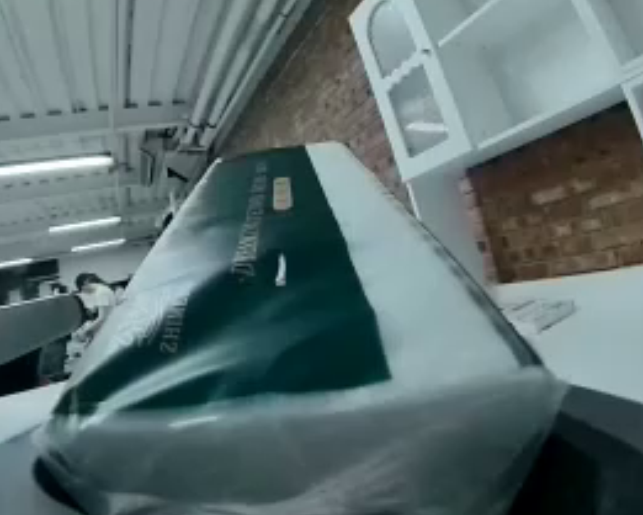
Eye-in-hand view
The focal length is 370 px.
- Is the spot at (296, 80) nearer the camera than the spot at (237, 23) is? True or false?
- false
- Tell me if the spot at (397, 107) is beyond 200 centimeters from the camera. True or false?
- false
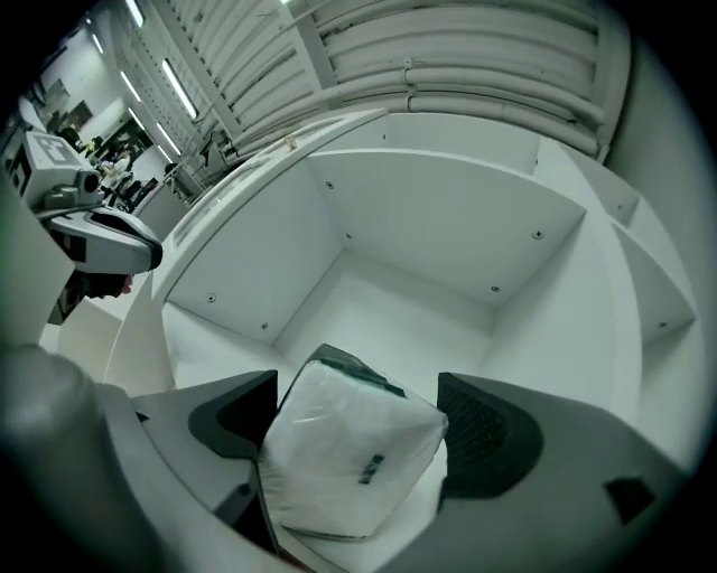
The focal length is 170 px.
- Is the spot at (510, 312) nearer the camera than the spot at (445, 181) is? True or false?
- false
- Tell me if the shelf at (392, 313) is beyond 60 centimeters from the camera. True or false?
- false
